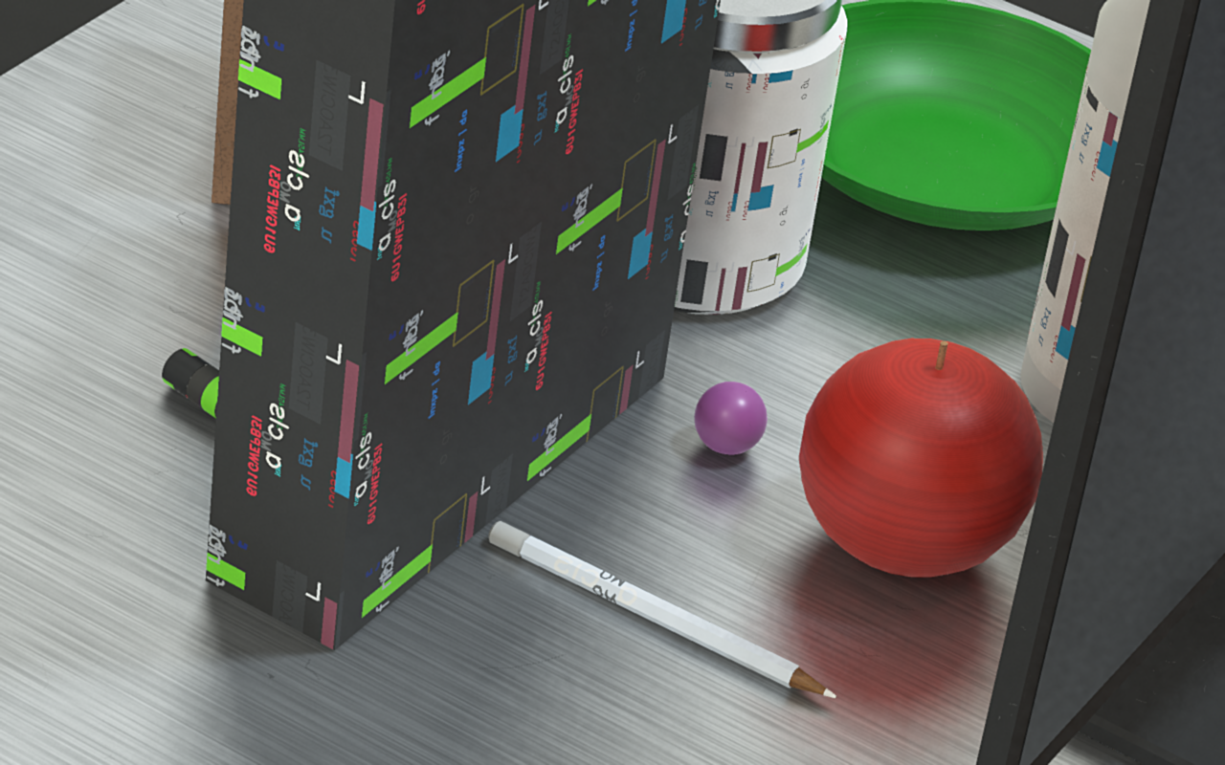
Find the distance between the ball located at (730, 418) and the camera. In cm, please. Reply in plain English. The scene depth at the ball located at (730, 418) is 134cm.
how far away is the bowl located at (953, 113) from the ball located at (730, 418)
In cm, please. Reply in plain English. The distance separating the ball located at (730, 418) and the bowl located at (953, 113) is roughly 26cm.
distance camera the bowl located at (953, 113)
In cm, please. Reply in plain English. In camera coordinates, the bowl located at (953, 113) has a depth of 154cm.
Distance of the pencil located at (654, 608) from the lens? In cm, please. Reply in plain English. The pencil located at (654, 608) lies at roughly 127cm from the camera.
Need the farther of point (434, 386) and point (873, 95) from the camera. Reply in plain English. In terms of distance to the camera, between point (434, 386) and point (873, 95) the larger belongs to point (873, 95).
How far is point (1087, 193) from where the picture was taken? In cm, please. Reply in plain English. The distance from the camera to point (1087, 193) is 134cm.
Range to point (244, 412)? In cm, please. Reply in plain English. From the viewpoint of this photo, point (244, 412) is 122cm away.
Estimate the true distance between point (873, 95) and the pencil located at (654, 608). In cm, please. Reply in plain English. In the real scene, point (873, 95) and the pencil located at (654, 608) are separated by 34cm, point to point.
